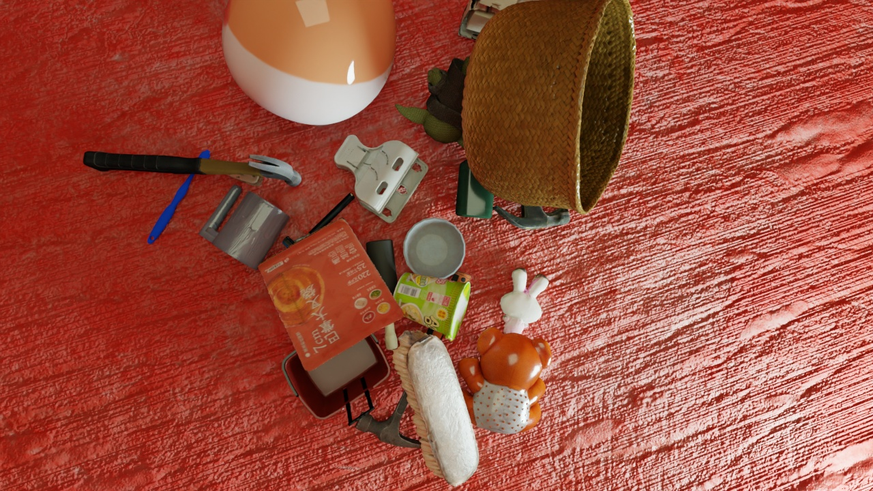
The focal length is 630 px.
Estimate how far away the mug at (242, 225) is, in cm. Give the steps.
Edges: (216, 208), (273, 244)
True size across the view ~ 11.1 cm
Apparent size = sqrt((273 - 216)**2 + (244 - 208)**2) = 67 px
Depth = focal length * true size / apparent size = 630 * 11.1 / 67 = 104.4 cm
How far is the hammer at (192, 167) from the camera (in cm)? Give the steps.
Edges: (83, 163), (297, 171)
True size across the view ~ 33.8 cm
Apparent size = sqrt((297 - 83)**2 + (171 - 163)**2) = 214 px
Depth = focal length * true size / apparent size = 630 * 33.8 / 214 = 99.5 cm
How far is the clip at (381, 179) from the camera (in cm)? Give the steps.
Edges: (339, 146), (412, 195)
True size across the view ~ 14.7 cm
Apparent size = sqrt((412 - 339)**2 + (195 - 146)**2) = 88 px
Depth = focal length * true size / apparent size = 630 * 14.7 / 88 = 105.2 cm
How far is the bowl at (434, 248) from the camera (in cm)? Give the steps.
Edges: (403, 247), (465, 247)
True size across the view ~ 10.8 cm
Apparent size = 465 - 403 = 62 px
Depth = focal length * true size / apparent size = 630 * 10.8 / 62 = 109.7 cm
